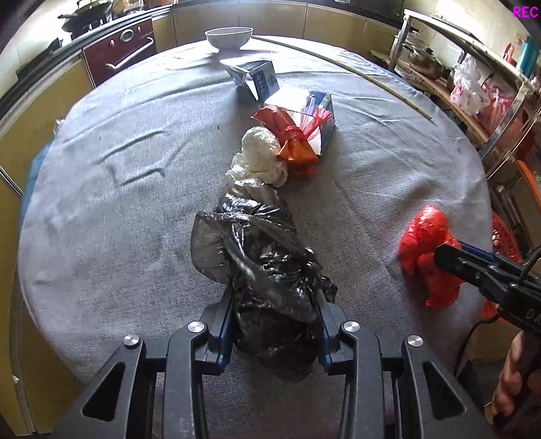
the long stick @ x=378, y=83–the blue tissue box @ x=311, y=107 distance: 315 millimeters
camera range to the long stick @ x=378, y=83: 359 millimeters
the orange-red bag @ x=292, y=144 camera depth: 172 millimeters
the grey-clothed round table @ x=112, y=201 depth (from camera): 178 millimeters
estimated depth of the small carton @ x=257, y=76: 231 millimeters
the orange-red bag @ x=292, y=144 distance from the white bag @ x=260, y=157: 29 millimeters
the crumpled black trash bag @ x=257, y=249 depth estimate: 107 millimeters
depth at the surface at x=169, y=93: 285 millimeters
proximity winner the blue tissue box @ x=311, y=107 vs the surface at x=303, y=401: the surface at x=303, y=401
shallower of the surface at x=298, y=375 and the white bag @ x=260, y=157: the surface at x=298, y=375
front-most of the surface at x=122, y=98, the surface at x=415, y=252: the surface at x=415, y=252
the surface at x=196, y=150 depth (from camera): 213 millimeters
